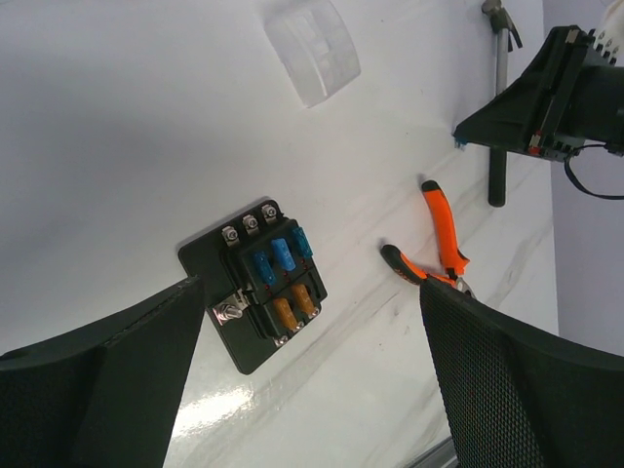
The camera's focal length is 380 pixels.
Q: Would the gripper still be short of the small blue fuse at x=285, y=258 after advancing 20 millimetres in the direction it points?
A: Yes
